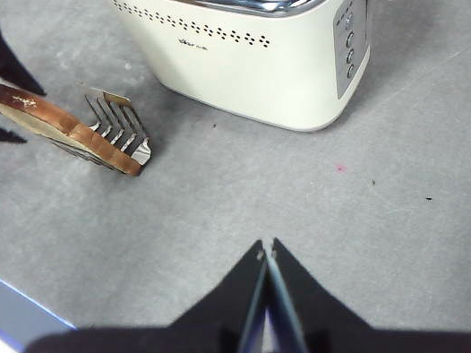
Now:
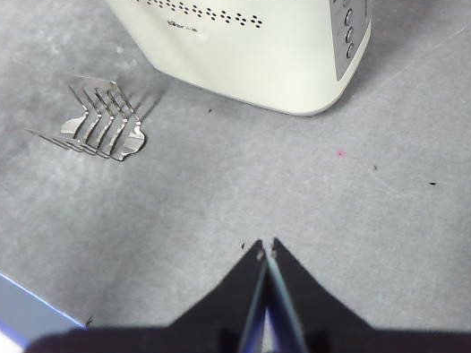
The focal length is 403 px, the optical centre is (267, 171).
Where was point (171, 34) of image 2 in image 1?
[181, 52]
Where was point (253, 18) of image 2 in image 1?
[262, 38]
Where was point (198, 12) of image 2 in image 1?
[209, 31]
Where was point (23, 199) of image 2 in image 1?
[29, 208]
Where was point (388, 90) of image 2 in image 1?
[386, 109]
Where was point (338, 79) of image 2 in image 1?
[339, 98]
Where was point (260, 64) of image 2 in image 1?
[265, 82]
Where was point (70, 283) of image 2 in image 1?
[73, 291]
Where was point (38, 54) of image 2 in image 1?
[47, 68]
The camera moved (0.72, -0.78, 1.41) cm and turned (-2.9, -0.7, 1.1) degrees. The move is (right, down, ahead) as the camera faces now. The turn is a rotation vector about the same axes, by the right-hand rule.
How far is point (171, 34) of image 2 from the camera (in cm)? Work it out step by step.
Same point in image 1: (181, 52)
Lens distortion: small
Corrected for the turn = (181, 52) rotated by (2.9, 0.7, -1.1) degrees = (182, 31)
Shift in x = 182 - 171 = 11 px
Pixels from centre = 182 - 267 = -85 px
Depth = (focal length * move right - pixels from centre * move ahead) / shift = (403 * 0.72 - (-85) * 1.41) / 11 = (290.16 - (-119.85)) / 11 = 410.01 / 11 = 37.3 cm
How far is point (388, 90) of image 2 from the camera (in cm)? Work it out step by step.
Same point in image 1: (386, 109)
Lens distortion: small
Corrected for the turn = (386, 109) rotated by (2.9, 0.7, -1.1) degrees = (391, 85)
Shift in y = 85 - 90 = -5 px, too small to triangulate
Depth by eye: about 42.5 cm
